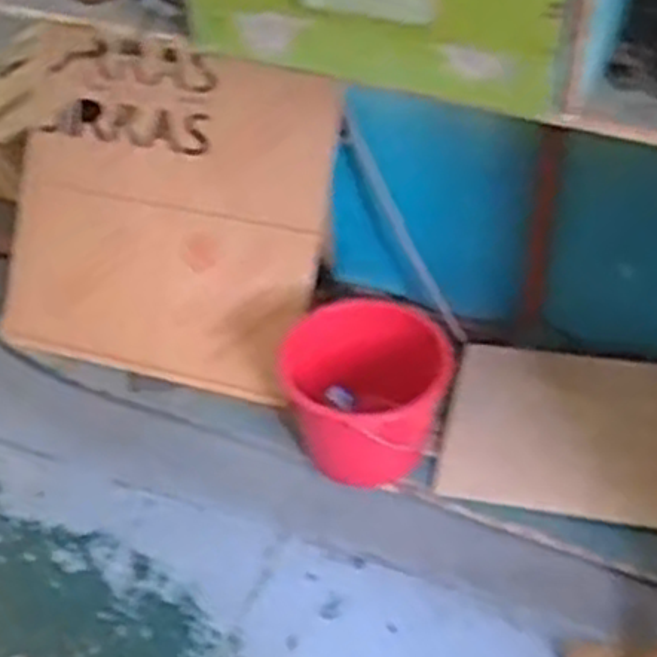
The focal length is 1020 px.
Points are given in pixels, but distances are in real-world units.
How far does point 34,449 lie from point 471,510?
813mm

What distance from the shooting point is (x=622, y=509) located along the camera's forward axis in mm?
1721

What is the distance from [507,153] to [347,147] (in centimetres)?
30.7

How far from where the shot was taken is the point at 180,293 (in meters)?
1.92

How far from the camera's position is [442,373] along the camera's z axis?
1.75 m

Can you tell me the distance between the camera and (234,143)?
1.92 metres

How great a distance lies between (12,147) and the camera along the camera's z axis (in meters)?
2.40

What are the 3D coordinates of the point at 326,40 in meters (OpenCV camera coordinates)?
(-0.003, -0.348, 1.261)

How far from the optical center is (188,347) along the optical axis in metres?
1.93

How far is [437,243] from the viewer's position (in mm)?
1904

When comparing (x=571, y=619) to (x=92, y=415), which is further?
(x=92, y=415)

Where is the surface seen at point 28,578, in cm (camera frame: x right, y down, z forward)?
(-50.4, 42.1, 168.9)

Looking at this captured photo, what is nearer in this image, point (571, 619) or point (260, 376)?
point (571, 619)

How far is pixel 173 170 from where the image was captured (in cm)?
196.9

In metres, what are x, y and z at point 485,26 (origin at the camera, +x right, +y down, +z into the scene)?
(0.173, -0.334, 1.159)

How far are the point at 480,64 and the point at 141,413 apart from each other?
3.345ft

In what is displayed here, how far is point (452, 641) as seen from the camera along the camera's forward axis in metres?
1.60

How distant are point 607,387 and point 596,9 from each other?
2.636 ft

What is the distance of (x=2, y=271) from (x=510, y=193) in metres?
1.10

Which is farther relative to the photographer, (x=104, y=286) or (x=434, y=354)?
(x=104, y=286)

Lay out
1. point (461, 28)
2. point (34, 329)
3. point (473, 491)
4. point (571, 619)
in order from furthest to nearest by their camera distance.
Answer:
point (34, 329) > point (473, 491) > point (571, 619) > point (461, 28)

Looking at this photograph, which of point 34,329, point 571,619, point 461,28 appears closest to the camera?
point 461,28

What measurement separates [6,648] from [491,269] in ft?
3.47
